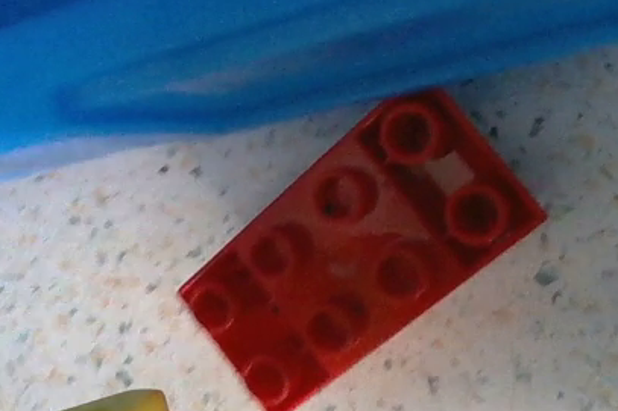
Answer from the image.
In the real world, how wide is the red lego @ [410, 202]? A rough figure will do. Say it as you would aloud.
Three centimetres.
